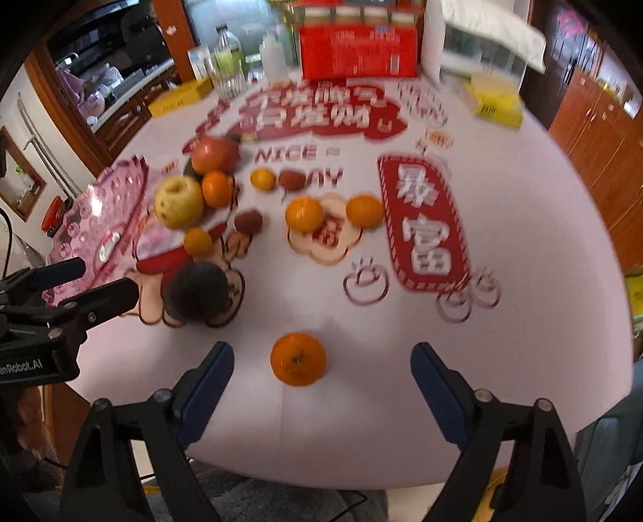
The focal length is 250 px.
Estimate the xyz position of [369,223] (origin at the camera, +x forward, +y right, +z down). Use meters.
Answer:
(0.243, 0.048, -0.054)

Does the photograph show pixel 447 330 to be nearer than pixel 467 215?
Yes

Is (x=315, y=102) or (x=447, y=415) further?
(x=315, y=102)

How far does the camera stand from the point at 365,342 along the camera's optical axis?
212 mm

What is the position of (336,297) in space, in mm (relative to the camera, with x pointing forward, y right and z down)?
(232, 14, 20)

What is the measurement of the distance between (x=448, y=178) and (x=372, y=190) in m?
0.117

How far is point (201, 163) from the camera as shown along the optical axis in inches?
10.90

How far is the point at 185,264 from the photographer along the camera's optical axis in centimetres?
26.1

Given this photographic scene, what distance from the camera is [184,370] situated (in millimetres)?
210

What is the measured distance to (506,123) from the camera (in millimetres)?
350

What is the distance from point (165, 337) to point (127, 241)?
0.127 m

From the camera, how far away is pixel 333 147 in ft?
1.067

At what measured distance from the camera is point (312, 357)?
177 mm

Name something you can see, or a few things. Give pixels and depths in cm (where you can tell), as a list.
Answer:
- lone orange [298,358]: 17.4 cm
- white appliance [478,43]

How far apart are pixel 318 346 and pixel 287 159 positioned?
0.862 feet

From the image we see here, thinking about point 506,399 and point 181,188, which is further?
point 181,188

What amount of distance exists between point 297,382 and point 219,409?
9.1 centimetres

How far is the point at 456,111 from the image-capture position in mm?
376
